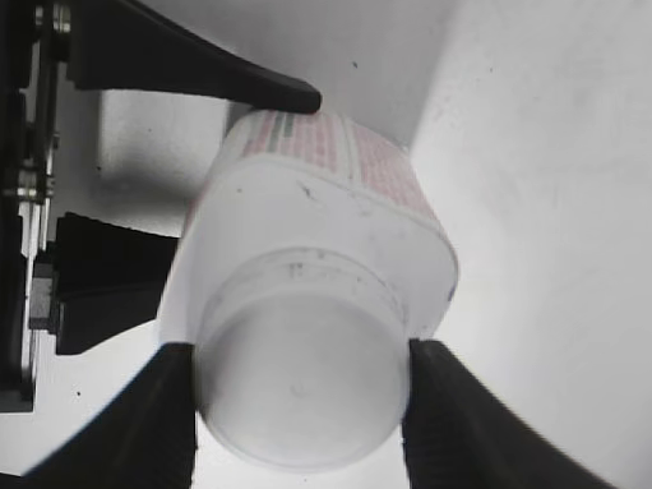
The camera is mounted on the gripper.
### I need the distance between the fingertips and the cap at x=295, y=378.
About 1.2 centimeters.

